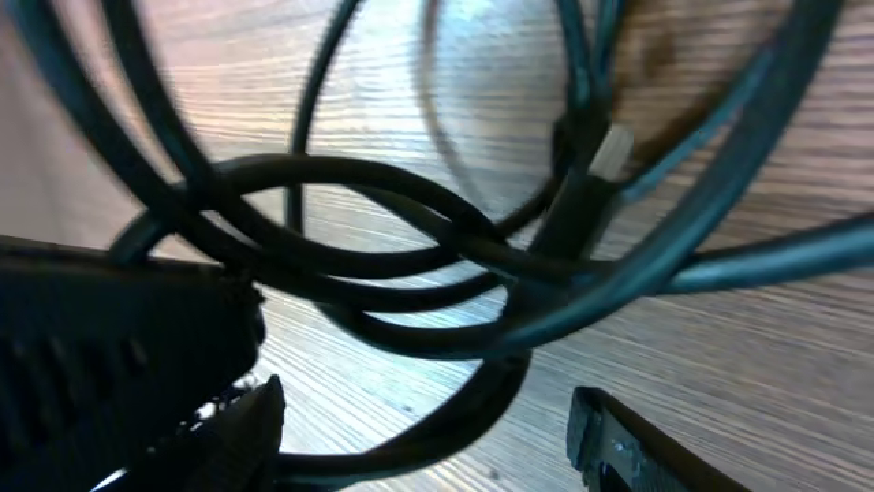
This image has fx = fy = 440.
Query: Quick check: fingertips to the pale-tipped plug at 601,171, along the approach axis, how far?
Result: 3.4 cm along the approach axis.
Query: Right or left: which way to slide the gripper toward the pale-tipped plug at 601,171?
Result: Right, judging by the image.
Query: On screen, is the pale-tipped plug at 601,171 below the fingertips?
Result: No.
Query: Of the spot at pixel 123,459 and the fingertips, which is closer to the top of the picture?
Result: The fingertips are closer to the top edge than the spot at pixel 123,459.
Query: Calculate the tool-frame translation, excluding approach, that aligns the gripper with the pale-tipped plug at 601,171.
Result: It's 4.1 cm to the right and 4.3 cm up.
